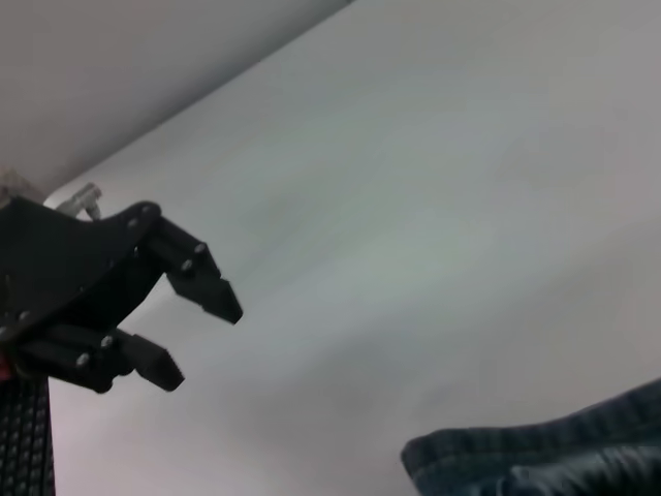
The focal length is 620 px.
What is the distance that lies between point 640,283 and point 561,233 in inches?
2.25

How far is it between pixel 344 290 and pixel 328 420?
0.092 meters

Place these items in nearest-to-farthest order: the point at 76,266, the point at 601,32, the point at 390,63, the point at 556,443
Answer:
the point at 76,266, the point at 556,443, the point at 601,32, the point at 390,63

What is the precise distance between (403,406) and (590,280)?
0.430ft

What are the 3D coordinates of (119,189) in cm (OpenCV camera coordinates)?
(-21.5, -5.9, 62.0)

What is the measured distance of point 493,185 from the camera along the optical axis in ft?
1.426

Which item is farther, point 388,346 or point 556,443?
point 388,346

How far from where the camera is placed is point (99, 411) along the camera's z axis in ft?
1.516

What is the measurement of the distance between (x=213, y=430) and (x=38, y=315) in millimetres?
189

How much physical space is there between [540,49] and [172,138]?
14.09 inches

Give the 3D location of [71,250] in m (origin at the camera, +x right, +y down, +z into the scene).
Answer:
(-0.114, 0.000, 0.272)

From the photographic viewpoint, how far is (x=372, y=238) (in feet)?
1.483

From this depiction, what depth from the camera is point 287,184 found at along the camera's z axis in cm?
52.4

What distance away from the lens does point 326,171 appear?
515 mm

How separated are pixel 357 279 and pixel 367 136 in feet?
0.466

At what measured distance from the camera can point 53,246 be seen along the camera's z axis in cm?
27.4

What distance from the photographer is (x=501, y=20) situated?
1.755ft

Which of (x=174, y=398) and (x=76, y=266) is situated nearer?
(x=76, y=266)

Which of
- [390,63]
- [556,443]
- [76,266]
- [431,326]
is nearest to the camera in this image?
[76,266]

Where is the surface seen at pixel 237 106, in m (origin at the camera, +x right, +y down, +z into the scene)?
(-0.099, -0.142, 0.623)

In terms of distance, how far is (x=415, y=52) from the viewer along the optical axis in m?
0.557

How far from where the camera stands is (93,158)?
66.9cm

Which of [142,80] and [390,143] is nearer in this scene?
[390,143]
